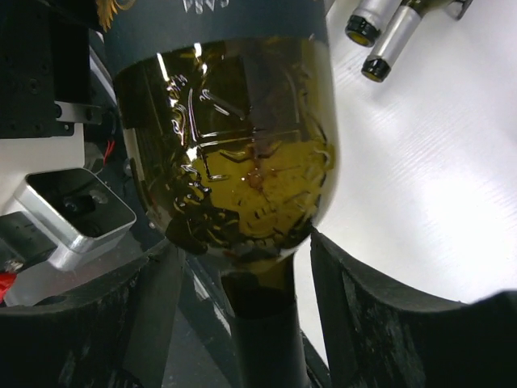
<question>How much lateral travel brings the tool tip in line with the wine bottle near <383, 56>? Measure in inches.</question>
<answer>right by 5.3 inches</answer>
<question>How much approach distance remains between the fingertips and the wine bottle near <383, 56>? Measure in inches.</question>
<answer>approx. 9.3 inches</answer>
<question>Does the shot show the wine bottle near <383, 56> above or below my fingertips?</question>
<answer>above</answer>
